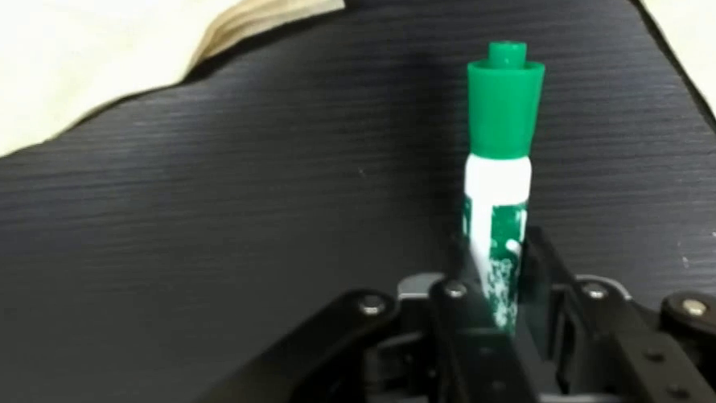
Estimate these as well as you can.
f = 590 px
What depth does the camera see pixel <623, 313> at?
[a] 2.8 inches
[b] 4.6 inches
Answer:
[b] 4.6 inches
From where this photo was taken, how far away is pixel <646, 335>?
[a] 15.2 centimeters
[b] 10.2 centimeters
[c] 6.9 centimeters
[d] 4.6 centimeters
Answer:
[b] 10.2 centimeters
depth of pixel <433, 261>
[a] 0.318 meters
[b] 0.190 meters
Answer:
[b] 0.190 meters
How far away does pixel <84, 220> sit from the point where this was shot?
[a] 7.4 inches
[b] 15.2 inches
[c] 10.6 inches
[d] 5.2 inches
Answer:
[a] 7.4 inches
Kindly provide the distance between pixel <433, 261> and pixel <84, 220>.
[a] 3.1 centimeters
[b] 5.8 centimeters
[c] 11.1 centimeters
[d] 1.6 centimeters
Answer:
[c] 11.1 centimeters
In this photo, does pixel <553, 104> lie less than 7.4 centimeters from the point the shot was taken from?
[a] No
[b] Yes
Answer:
[a] No
